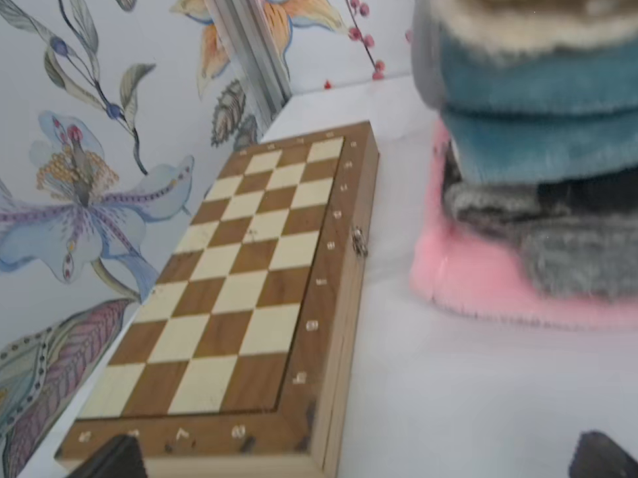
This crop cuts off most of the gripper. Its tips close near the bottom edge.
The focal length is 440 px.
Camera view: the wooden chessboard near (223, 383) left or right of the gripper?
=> Pretty sure it's left.
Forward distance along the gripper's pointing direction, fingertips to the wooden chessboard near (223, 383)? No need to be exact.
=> 8 centimeters or so.
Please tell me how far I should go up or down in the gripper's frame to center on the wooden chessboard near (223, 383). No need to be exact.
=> It's 6 centimeters down.
